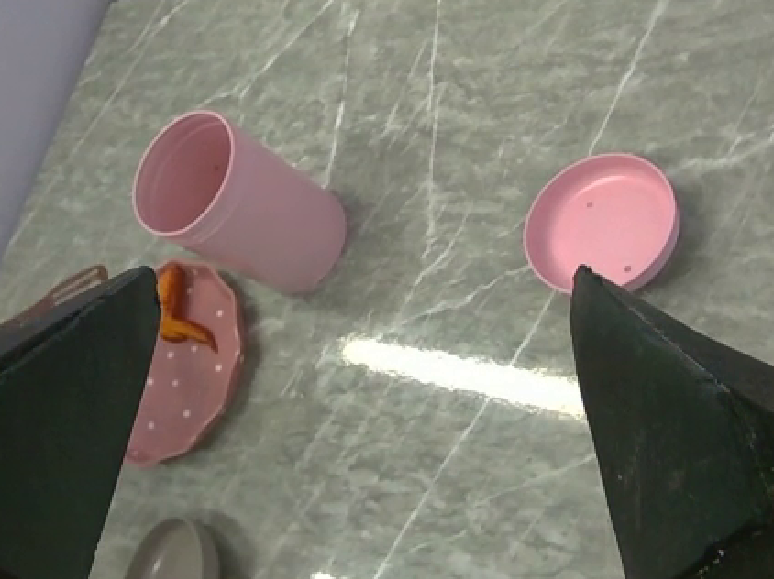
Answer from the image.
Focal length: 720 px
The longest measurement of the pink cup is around 184 millimetres.
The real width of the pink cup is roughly 98 millimetres.
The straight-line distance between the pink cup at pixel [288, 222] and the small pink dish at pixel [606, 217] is 248 millimetres.
